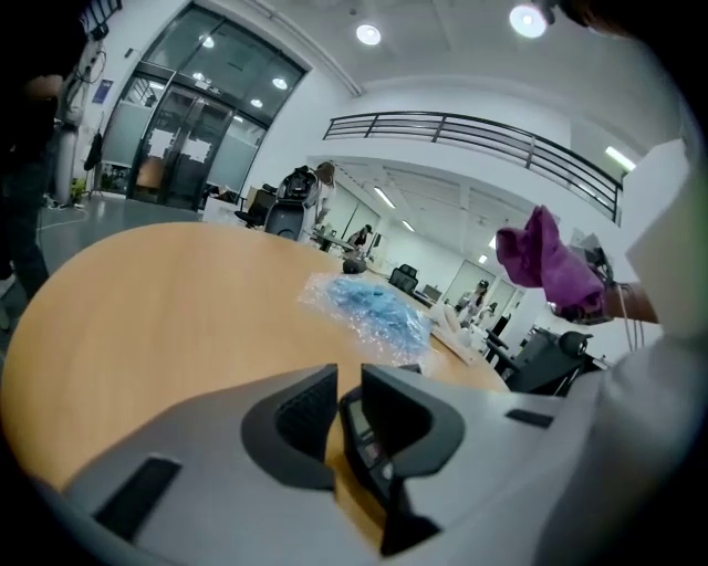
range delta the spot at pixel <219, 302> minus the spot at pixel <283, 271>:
-19 centimetres
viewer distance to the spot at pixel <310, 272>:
46 centimetres
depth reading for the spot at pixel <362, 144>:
283 centimetres
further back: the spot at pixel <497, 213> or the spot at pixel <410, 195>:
the spot at pixel <410, 195>
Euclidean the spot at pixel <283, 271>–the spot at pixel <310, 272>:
9 centimetres
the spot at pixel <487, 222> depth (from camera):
285 centimetres
